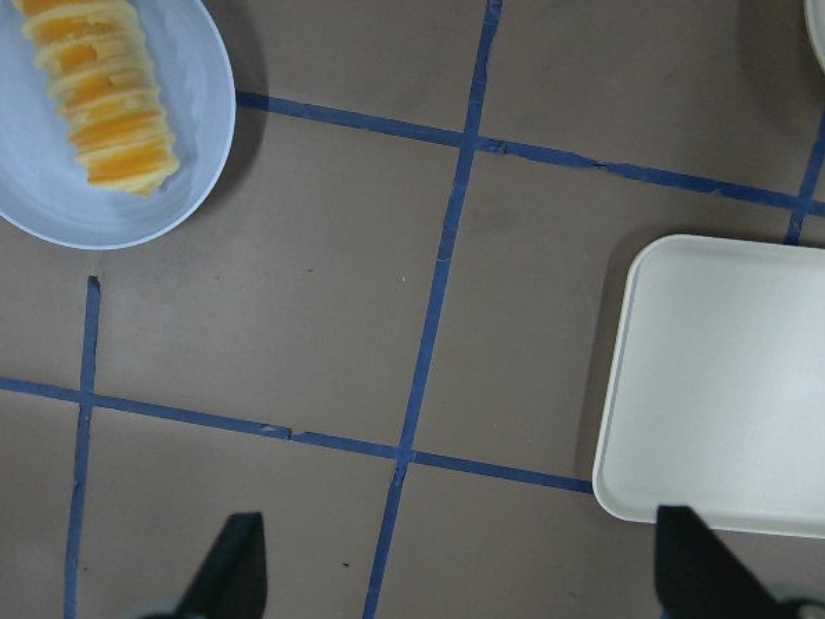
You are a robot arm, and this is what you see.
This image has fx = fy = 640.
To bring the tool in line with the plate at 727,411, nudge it right.
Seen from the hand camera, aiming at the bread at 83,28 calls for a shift up.
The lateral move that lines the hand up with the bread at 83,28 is 21cm left.
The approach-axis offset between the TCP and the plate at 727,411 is 32cm.
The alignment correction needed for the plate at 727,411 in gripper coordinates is 23cm right and 7cm down.
